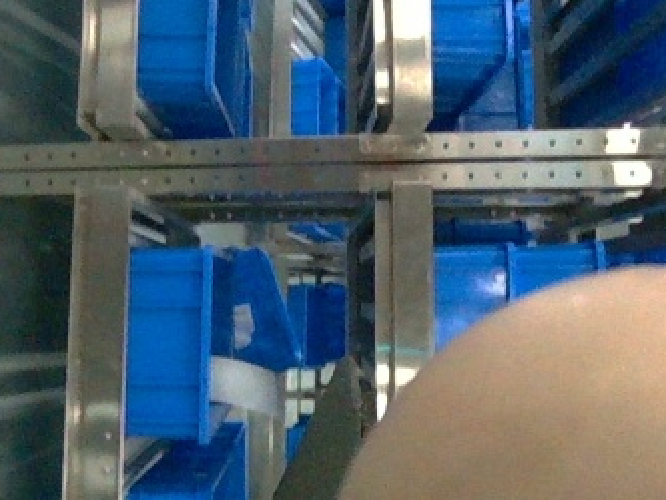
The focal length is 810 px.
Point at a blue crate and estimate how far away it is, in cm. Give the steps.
Pixel: (179, 288)
Endpoints: (176, 437), (183, 249)
Size in the image = √((183 − 176)² + (437 − 249)²) = 188 px
Physical size ≈ 33.8 cm
Depth = focal length × physical size / size in the image = 810 × 33.8 / 188 = 145.6 cm
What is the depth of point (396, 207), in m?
1.433
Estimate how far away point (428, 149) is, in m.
1.566
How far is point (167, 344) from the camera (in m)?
1.467
